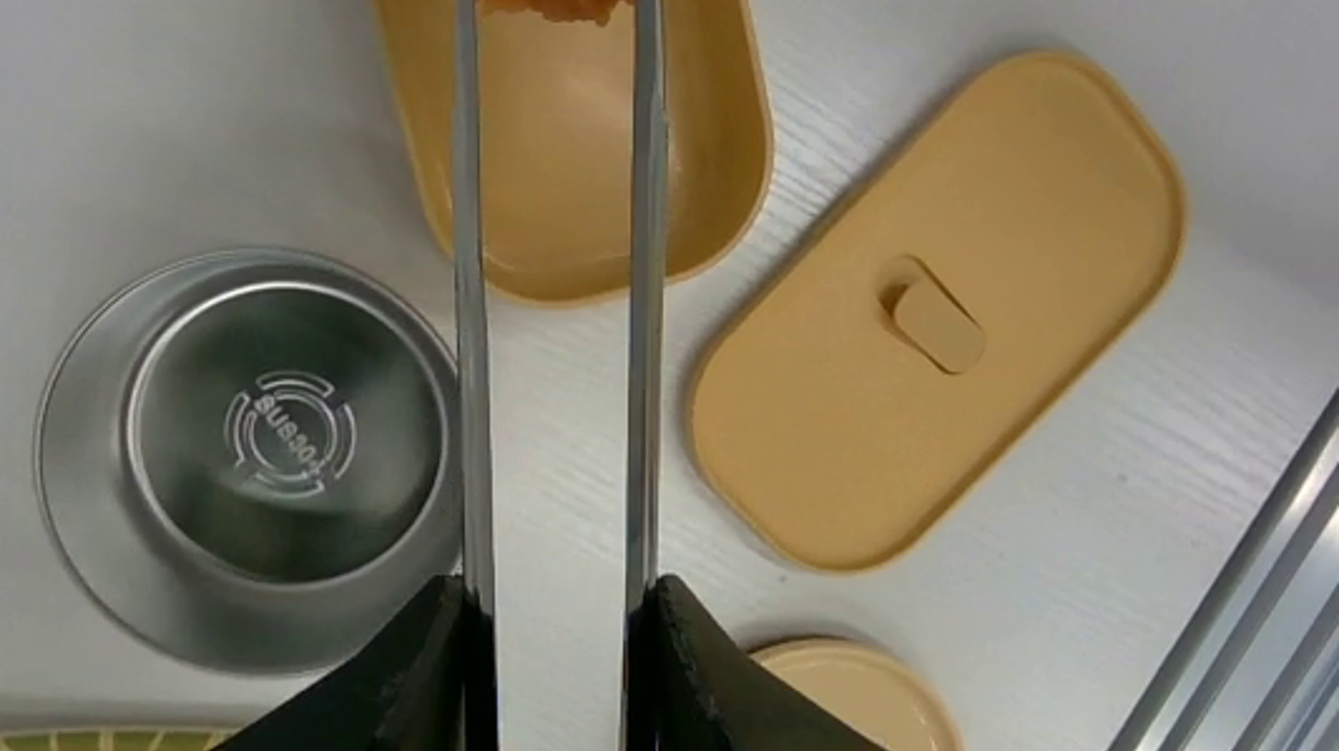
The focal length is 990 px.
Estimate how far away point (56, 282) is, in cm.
29.6
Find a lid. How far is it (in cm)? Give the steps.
Pixel: (973, 280)
Endpoints: (742, 512), (1135, 113)
Size in the image = sqrt((1135 - 742)**2 + (512 - 113)**2) = 560 px
Physical size ~ 18.8 cm
Distance from the camera = focal length * physical size / size in the image = 990 * 18.8 / 560 = 33.2 cm
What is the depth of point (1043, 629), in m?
0.367
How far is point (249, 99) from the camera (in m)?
0.294
